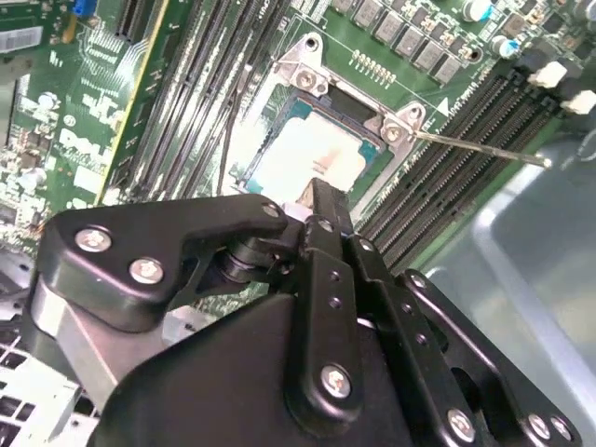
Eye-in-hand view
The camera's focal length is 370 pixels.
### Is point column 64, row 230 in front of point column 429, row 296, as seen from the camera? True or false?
True

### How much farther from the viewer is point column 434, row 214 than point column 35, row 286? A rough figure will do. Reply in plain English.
About 129 mm.

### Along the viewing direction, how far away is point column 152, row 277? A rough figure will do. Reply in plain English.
Roughly 67 mm.

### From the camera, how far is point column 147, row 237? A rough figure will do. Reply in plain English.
Maybe 76 mm.

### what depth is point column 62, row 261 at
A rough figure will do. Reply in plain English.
62 mm from the camera.

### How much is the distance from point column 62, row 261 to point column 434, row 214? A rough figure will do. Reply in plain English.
roughly 177 mm

